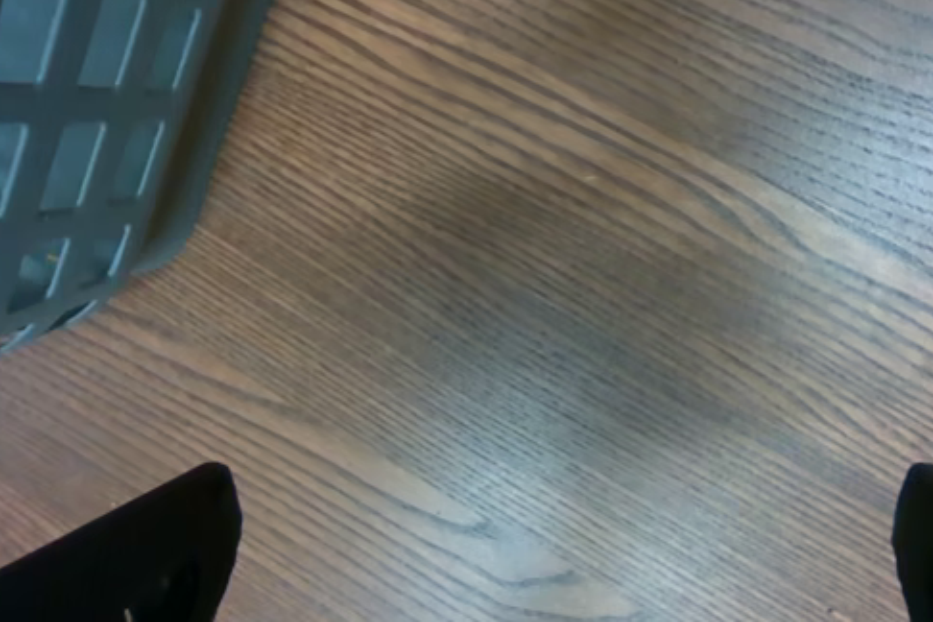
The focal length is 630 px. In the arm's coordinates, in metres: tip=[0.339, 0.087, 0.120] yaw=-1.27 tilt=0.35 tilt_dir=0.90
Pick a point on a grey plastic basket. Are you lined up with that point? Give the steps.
Grey plastic basket: pixel (100, 20)
Spot straight below the gripper: (629, 314)
Offset right in the picture ≈ -0.134 m
Offset up in the picture ≈ 0.089 m
Picture right, in the arm's axes = (cos(yaw), sin(yaw)) = (cos(-1.27), sin(-1.27)) = (0.296, -0.955)
Picture up, in the arm's axes = (-sin(yaw), cos(yaw)) = (0.955, 0.296)
Move = offset right × picture right + offset up × picture up = -0.134 × (0.296, -0.955) + 0.089 × (0.955, 0.296) = (0.045, 0.154) m
Target = tip + move = (0.339, 0.087) + (0.045, 0.154) = (0.384, 0.241) m
Distance to move = √(0.045² + 0.154²) = 0.160 m
Lined up (within 0.02 m)? 0.160 ≥ 0.02, so no
